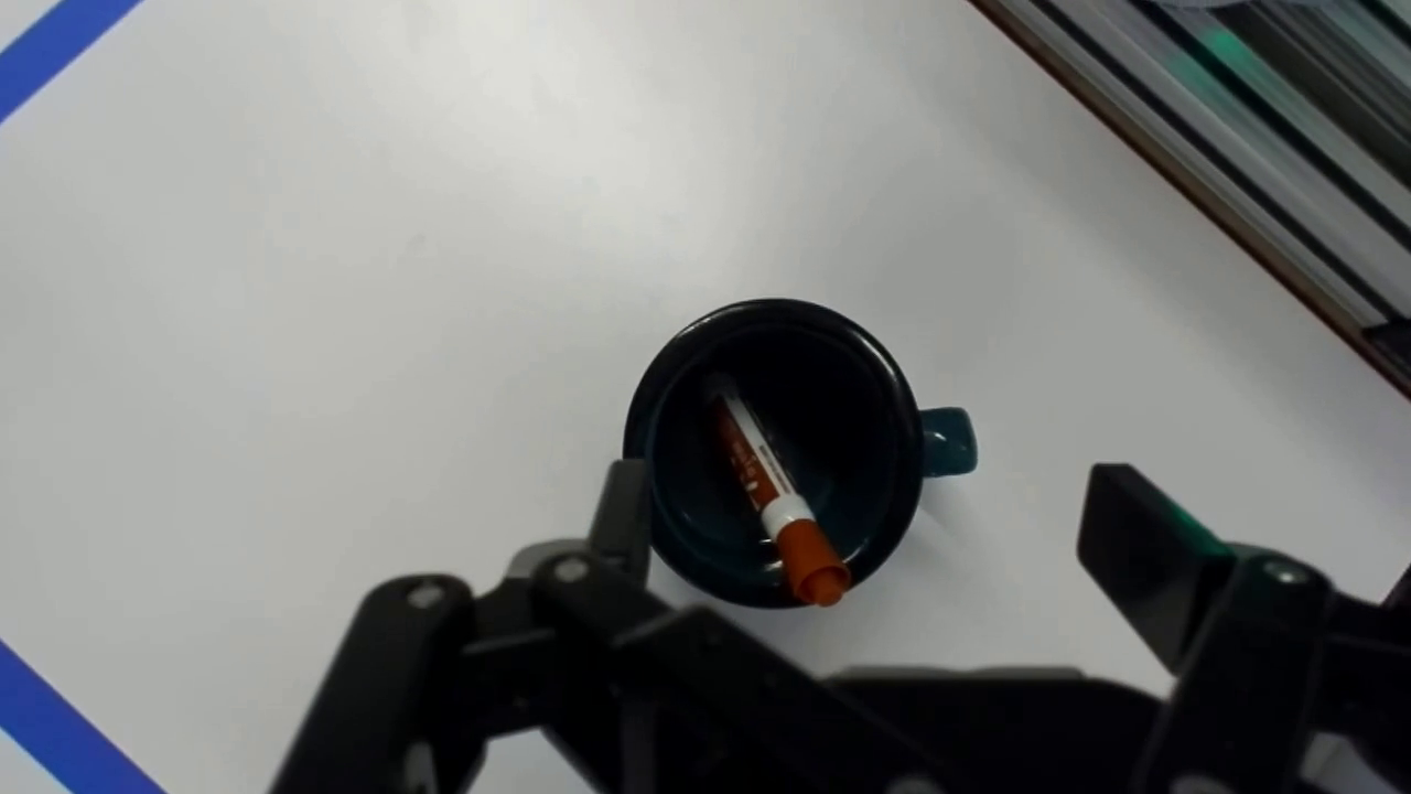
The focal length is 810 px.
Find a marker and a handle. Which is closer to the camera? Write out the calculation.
Marker: at (816, 571), depth ≈ 25.7 cm
Handle: at (948, 455), depth ≈ 29.2 cm
Compare the depths: 25.7 < 29.2
Answer: marker
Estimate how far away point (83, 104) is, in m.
0.354
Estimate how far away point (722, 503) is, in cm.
34.0
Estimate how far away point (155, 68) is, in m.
0.358
